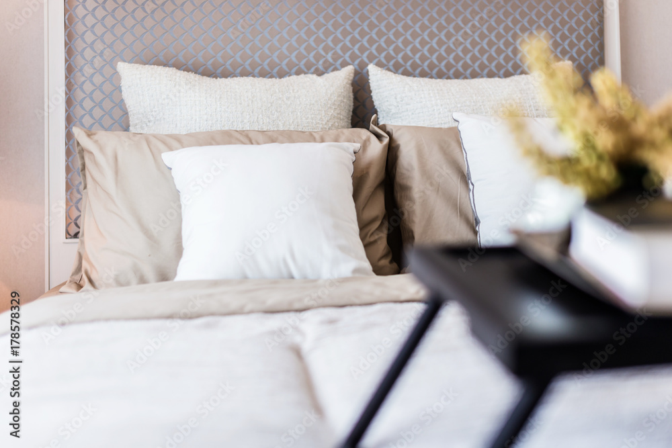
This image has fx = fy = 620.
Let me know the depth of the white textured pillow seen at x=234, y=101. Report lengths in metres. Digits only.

1.537

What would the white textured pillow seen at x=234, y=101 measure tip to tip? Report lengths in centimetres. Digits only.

57.1

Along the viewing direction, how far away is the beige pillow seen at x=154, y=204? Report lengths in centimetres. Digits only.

136.0

